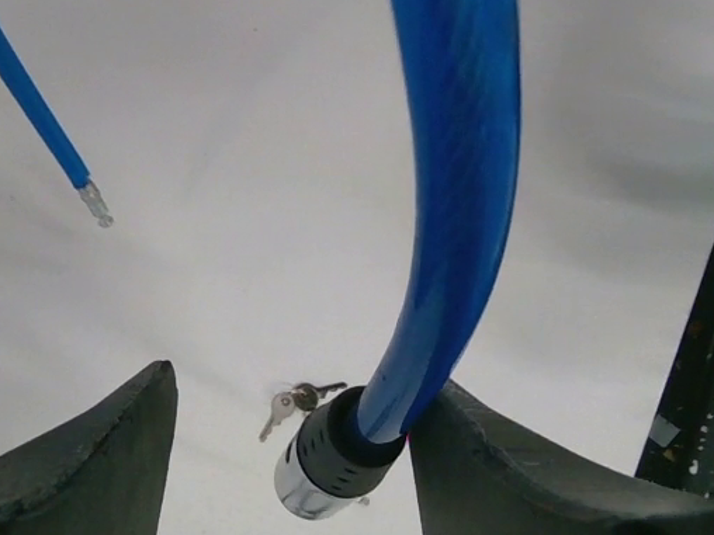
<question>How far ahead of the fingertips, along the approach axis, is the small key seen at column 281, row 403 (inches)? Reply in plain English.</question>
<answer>4.0 inches more.</answer>
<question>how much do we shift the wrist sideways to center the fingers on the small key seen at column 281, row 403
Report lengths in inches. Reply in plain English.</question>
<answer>0.3 inches to the left, roughly.</answer>
